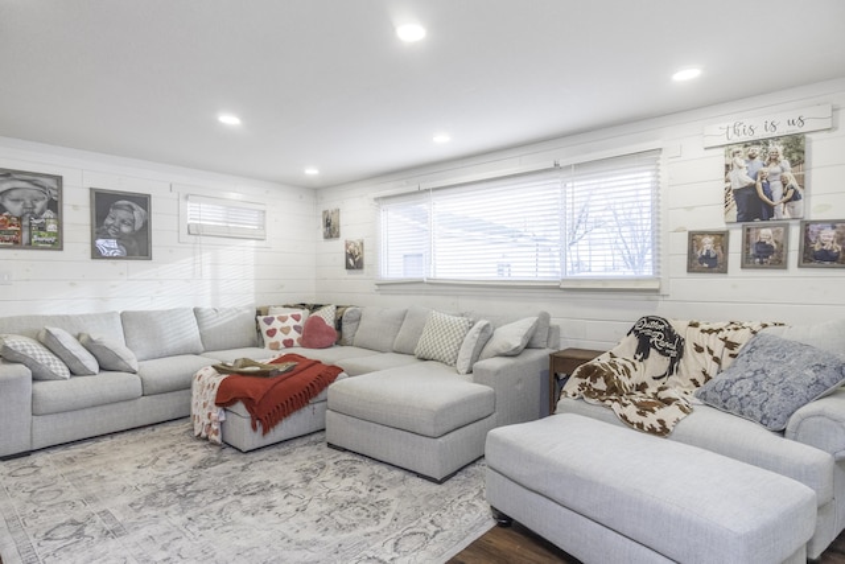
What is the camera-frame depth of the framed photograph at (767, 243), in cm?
293.9
